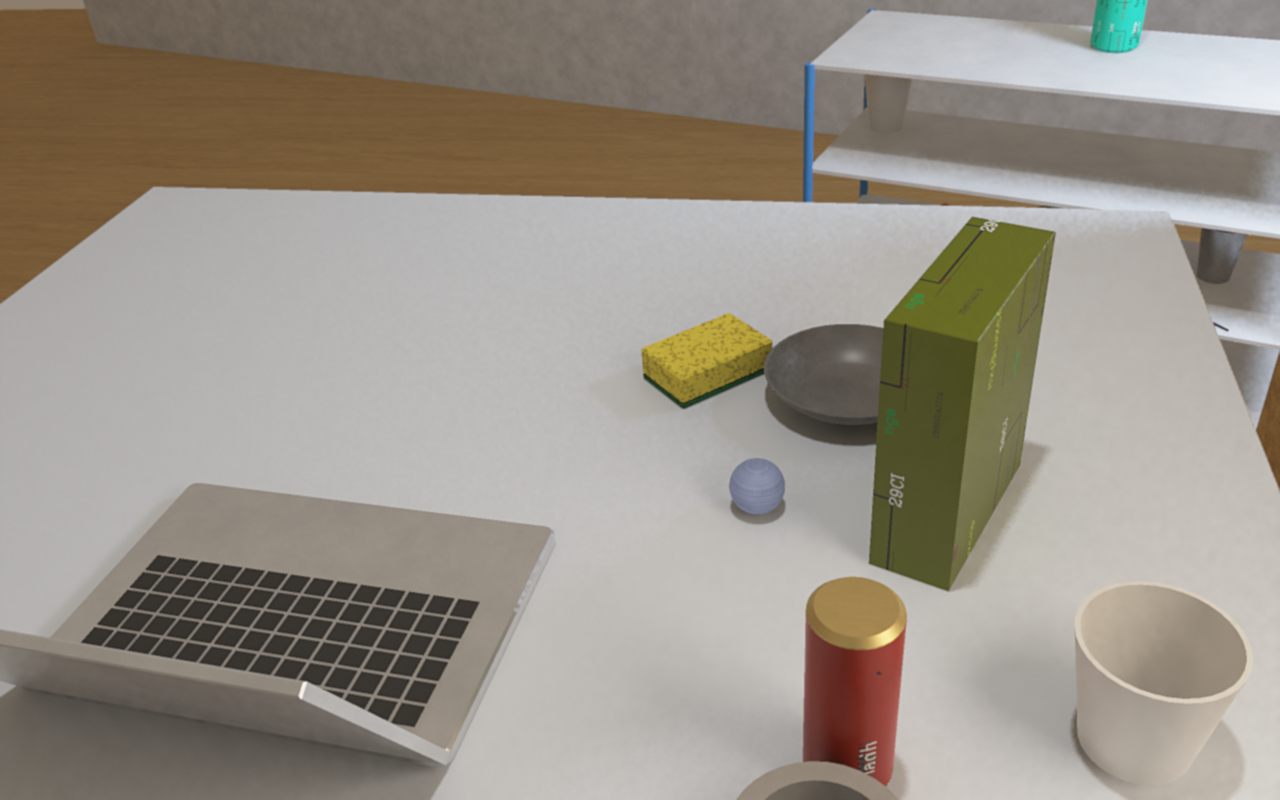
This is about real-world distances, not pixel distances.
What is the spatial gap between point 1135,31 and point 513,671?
1395 millimetres

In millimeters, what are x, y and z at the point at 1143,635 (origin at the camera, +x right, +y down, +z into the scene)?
(302, 141, 679)

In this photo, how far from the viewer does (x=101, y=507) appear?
0.936 meters

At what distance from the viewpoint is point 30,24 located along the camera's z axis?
5534 mm

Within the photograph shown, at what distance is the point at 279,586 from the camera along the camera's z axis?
824 mm

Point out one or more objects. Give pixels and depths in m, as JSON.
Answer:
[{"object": "sponge", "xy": [705, 360], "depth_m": 0.996}, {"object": "box", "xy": [956, 397], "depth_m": 0.703}]

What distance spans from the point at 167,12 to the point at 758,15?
2.751 metres

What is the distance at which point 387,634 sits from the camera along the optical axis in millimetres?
775

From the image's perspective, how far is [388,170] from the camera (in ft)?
12.124

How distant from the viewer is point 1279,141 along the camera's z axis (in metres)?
3.075

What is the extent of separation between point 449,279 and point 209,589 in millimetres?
494

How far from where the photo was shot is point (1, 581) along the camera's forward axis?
868 millimetres

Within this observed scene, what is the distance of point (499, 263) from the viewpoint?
4.096ft

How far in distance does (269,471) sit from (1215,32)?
294.3 cm

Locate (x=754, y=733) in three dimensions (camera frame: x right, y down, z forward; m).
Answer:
(0.071, 0.207, 0.702)

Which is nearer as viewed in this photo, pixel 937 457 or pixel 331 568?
pixel 937 457

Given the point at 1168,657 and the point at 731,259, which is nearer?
the point at 1168,657
